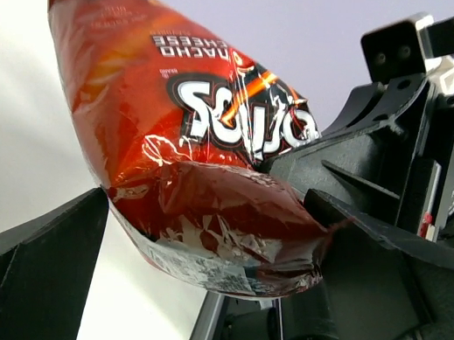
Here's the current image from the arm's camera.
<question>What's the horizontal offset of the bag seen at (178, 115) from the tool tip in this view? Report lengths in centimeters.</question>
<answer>Left: 1.2 cm</answer>
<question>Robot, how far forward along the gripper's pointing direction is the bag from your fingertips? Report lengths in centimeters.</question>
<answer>Approximately 1.4 cm</answer>
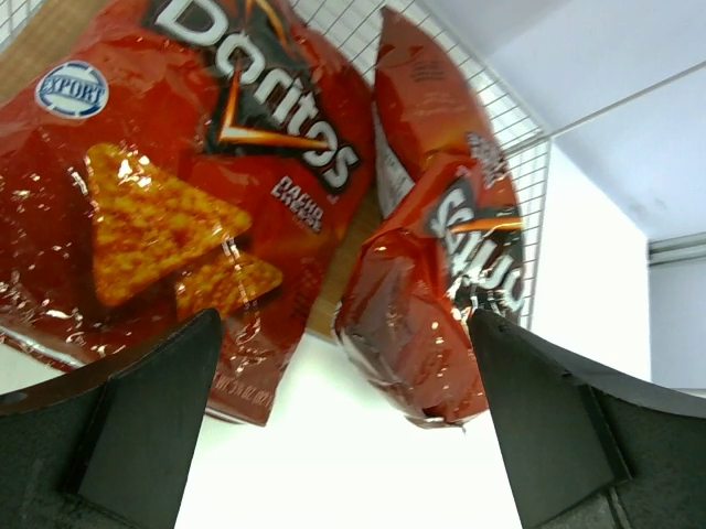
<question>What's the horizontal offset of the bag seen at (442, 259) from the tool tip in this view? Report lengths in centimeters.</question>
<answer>Right: 4.1 cm</answer>
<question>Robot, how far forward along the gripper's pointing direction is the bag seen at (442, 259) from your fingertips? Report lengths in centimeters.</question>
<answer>Approximately 4.6 cm</answer>
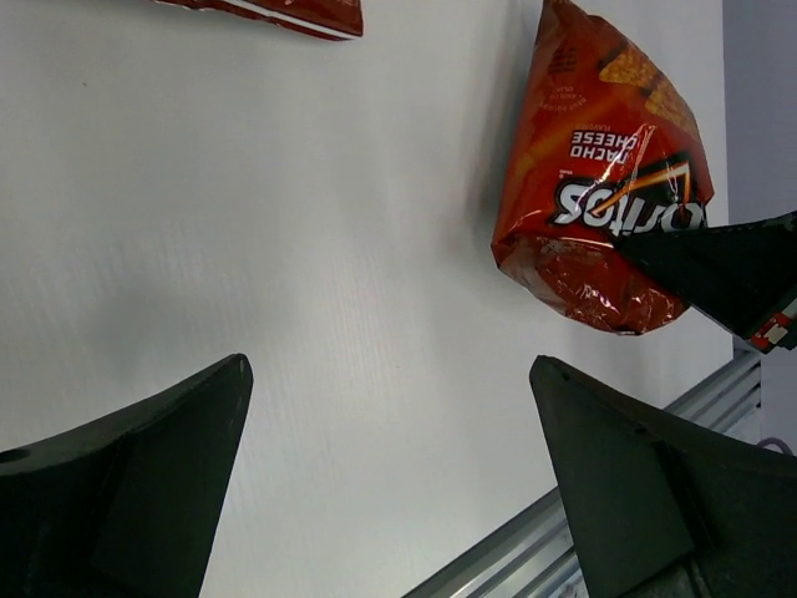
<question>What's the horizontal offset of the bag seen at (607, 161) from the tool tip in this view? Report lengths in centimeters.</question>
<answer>Right: 12.0 cm</answer>
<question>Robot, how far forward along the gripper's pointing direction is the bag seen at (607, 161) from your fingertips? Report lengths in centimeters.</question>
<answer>Approximately 16.2 cm</answer>
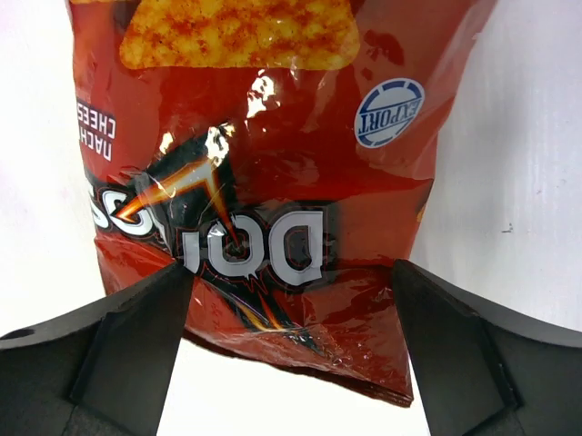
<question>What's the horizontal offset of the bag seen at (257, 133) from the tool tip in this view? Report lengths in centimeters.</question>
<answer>Left: 0.9 cm</answer>
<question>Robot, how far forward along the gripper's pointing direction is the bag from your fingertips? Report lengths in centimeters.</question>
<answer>Approximately 0.6 cm</answer>
